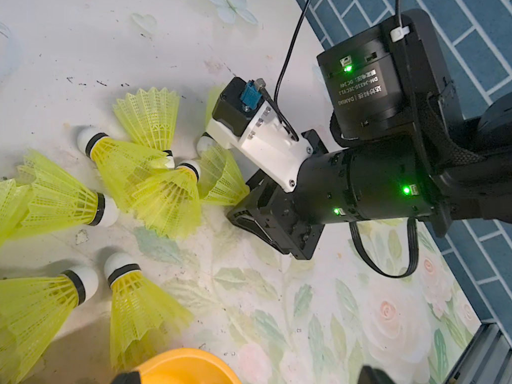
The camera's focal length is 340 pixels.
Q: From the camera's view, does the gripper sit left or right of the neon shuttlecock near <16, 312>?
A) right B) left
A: A
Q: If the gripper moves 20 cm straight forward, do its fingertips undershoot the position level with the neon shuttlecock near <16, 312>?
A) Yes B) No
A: B
